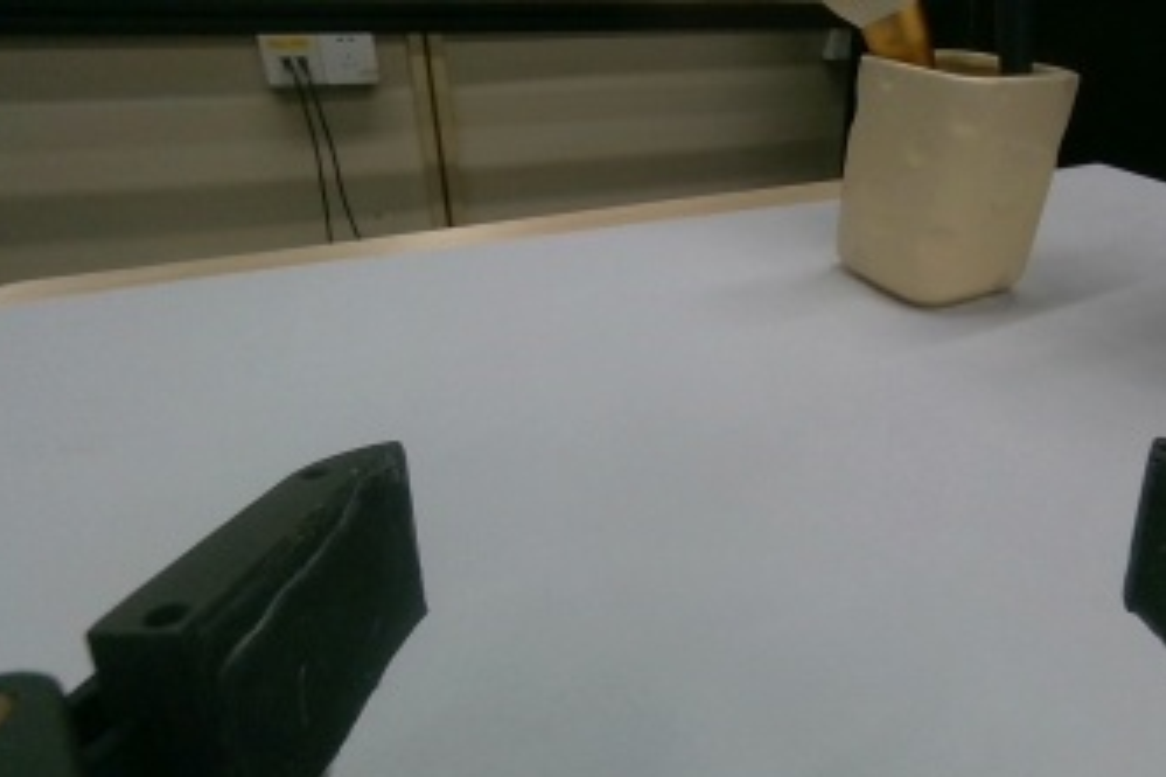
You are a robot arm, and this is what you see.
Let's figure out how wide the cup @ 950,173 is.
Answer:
Roughly 9.6 cm.
